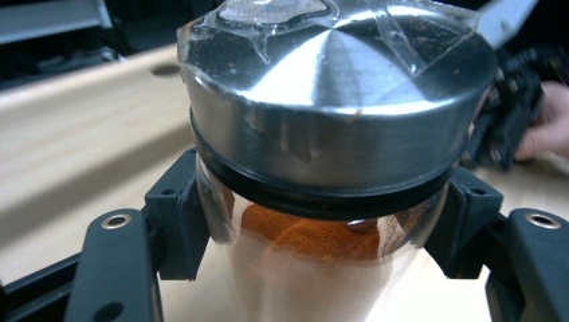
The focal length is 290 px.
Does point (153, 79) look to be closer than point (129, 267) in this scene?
No

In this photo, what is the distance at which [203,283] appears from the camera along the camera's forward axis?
177mm

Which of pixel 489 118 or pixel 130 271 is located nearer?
pixel 130 271

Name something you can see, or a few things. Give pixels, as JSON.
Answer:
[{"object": "glass spice jar", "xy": [316, 262]}, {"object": "steel lid", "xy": [336, 101]}]

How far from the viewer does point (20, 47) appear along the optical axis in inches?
61.34

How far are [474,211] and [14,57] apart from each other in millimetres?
2162

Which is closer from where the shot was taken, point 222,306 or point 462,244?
point 462,244

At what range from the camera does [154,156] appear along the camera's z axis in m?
0.261

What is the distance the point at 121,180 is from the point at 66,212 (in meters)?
0.043

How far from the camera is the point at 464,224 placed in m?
0.077

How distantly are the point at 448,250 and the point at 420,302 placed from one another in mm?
108

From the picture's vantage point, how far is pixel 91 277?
0.181 ft

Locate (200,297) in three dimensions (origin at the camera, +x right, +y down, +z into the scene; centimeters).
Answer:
(-5.0, 8.0, 17.1)

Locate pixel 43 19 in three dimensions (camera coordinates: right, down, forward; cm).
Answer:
(-123.9, -73.0, 148.8)

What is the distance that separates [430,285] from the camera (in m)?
0.175

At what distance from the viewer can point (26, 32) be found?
1466mm

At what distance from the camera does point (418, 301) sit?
16.8 cm

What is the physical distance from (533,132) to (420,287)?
0.188 metres
